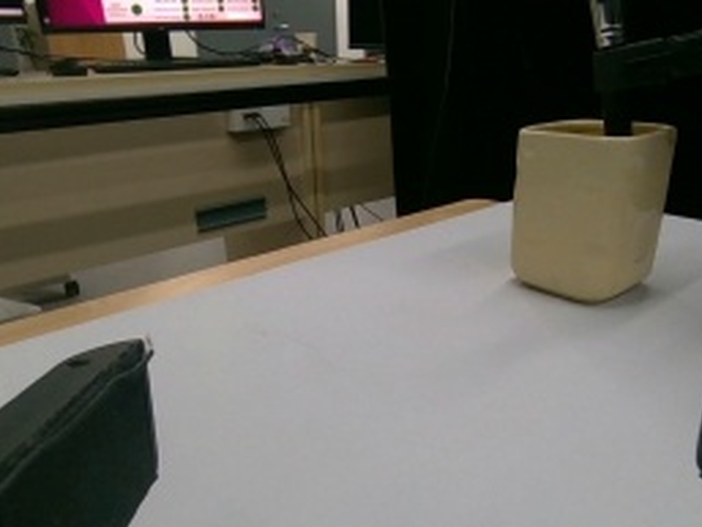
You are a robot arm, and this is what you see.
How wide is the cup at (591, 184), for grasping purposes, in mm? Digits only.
96
